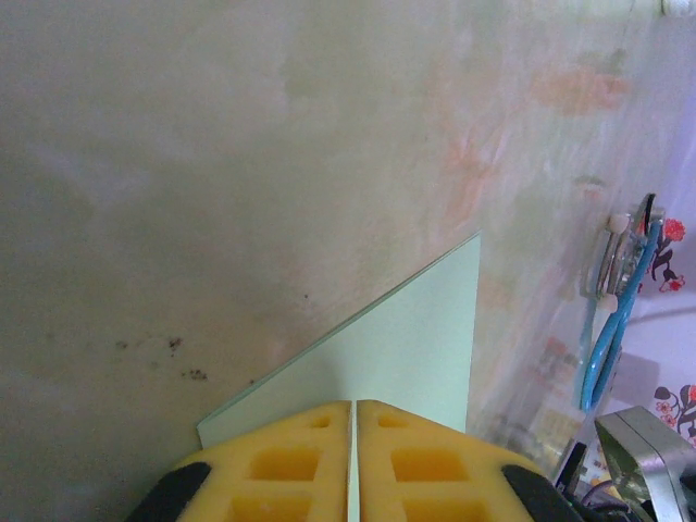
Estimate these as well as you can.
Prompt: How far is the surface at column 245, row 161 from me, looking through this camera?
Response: About 0.062 m.

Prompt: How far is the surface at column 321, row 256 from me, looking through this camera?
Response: About 0.080 m.

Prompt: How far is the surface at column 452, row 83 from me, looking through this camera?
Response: About 0.100 m.

